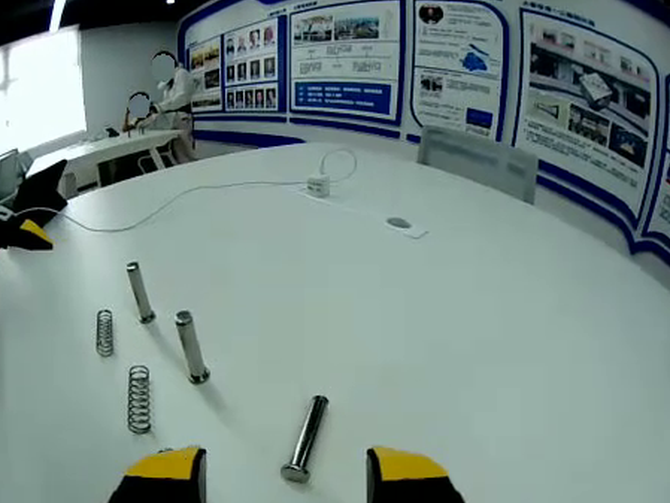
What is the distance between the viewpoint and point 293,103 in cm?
276.0

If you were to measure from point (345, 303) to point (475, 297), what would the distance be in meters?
0.15

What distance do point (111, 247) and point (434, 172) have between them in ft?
2.92

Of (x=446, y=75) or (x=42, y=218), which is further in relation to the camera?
(x=446, y=75)

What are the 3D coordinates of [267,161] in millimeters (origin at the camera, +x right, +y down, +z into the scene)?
(-179, -254, 847)

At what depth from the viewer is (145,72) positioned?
3.34m

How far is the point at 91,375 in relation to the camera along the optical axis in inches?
7.05

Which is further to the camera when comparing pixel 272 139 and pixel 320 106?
pixel 272 139

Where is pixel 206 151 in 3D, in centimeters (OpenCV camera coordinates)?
(-170.2, -144.0, 396.5)

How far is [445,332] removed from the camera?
0.28 m

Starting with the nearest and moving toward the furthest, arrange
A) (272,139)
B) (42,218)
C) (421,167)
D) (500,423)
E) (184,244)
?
(500,423)
(184,244)
(42,218)
(421,167)
(272,139)

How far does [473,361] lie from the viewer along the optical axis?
24.4 cm

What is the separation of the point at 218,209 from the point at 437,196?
47.3 centimetres

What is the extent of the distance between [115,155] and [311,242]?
6.508ft

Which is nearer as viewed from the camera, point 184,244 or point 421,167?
point 184,244

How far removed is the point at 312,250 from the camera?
390 mm

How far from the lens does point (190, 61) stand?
350.6 cm

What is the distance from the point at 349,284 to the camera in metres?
0.33

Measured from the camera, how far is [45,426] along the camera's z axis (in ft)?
0.42

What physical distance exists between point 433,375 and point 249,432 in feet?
0.48

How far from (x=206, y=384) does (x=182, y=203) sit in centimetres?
42.0

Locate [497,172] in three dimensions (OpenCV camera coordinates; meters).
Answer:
(0.555, -0.284, 0.953)

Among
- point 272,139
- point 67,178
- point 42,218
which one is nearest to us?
point 42,218
